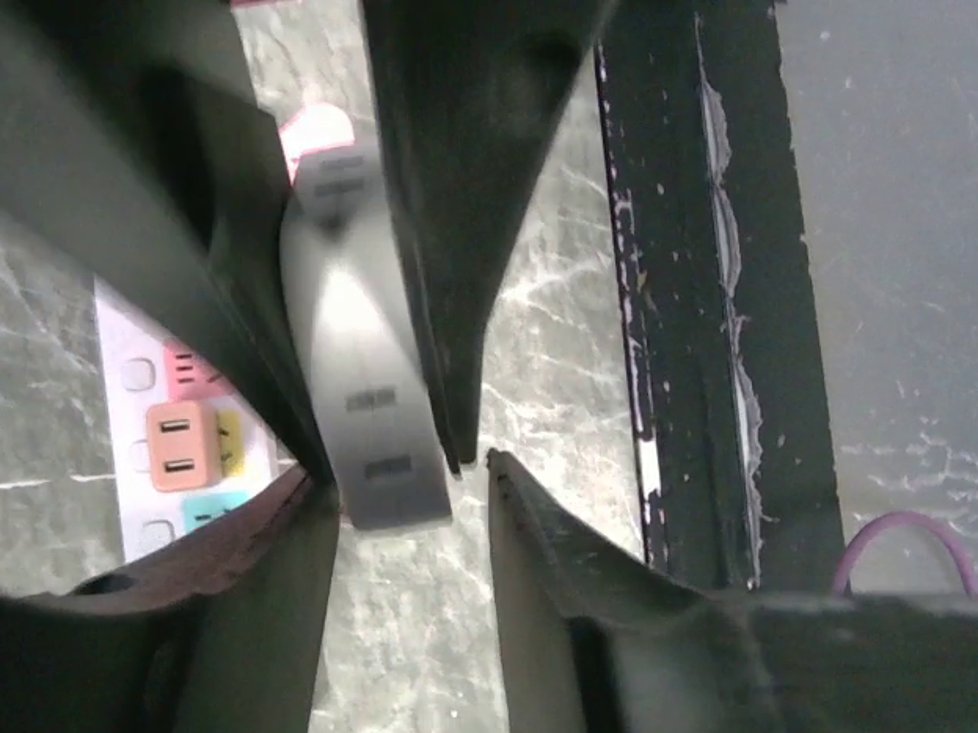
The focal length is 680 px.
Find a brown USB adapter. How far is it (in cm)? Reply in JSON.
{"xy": [182, 423], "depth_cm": 30.5}
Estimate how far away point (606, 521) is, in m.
0.392
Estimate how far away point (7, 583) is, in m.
0.366
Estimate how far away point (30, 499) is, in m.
0.370
